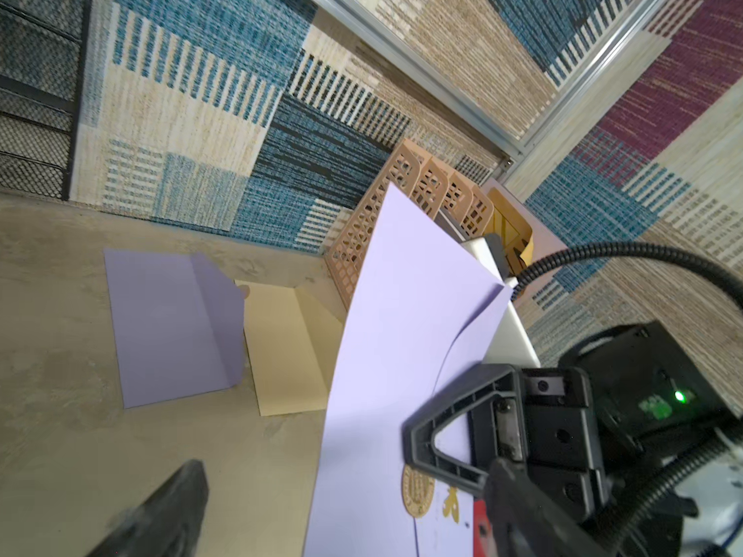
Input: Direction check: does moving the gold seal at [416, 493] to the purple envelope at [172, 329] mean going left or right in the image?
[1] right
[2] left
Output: 2
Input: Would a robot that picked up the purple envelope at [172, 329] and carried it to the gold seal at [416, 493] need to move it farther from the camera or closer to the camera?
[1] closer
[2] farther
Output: 1
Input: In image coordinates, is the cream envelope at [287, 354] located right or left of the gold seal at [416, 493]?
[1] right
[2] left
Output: 2
